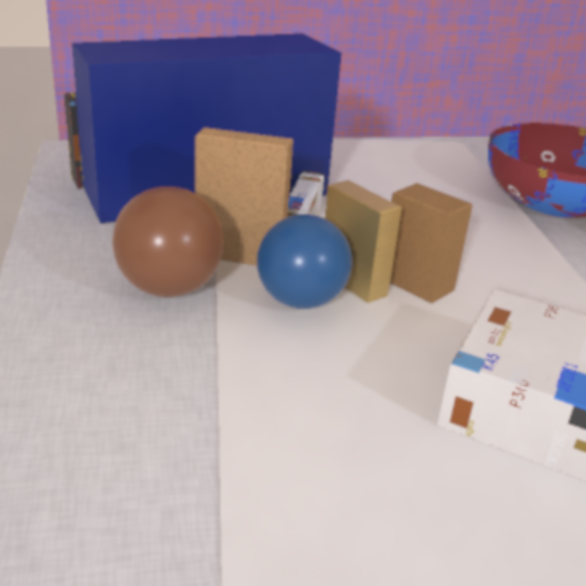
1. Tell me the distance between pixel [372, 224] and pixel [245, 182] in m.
around 0.086m
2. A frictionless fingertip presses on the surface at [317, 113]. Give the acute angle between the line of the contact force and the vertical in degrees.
around 90°
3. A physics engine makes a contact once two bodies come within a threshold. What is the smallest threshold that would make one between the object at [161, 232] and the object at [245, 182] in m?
around 0.014m
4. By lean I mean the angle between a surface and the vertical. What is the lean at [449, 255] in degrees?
around 1°
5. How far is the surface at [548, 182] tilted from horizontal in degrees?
around 82°
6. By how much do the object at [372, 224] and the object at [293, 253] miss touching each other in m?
around 0.006m
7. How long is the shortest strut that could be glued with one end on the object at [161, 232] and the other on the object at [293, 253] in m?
around 0.021m
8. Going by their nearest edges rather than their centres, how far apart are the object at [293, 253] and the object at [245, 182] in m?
around 0.012m
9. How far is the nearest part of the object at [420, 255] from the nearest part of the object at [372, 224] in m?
around 0.011m
